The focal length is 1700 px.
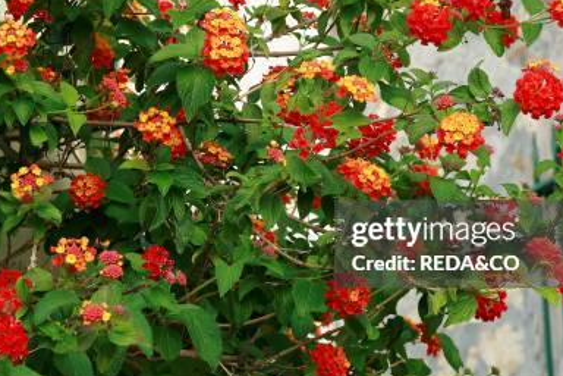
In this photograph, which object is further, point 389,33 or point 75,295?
point 389,33

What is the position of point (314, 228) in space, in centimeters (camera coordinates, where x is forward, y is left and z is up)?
(376, -7, -9)

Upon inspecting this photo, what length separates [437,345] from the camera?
399cm

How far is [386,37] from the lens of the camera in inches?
149

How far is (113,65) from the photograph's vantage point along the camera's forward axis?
154 inches

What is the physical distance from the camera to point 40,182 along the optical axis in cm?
357

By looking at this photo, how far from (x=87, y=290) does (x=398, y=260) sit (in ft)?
2.43

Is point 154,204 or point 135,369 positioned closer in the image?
point 154,204

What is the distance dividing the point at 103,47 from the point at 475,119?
881 millimetres

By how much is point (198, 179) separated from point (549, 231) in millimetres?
761

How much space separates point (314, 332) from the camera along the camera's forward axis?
385 centimetres

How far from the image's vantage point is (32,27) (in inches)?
155

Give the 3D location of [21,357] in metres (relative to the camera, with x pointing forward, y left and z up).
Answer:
(3.11, 0.47, -0.31)

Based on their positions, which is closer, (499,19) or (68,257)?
(68,257)

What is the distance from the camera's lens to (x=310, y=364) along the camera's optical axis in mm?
3810

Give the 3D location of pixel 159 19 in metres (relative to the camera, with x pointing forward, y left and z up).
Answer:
(3.84, 0.28, 0.38)

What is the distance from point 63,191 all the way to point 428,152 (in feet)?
2.70

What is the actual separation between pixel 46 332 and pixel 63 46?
0.98 m

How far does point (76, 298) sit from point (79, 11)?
831 millimetres

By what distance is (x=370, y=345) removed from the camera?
3846mm

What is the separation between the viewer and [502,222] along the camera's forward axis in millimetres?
3668
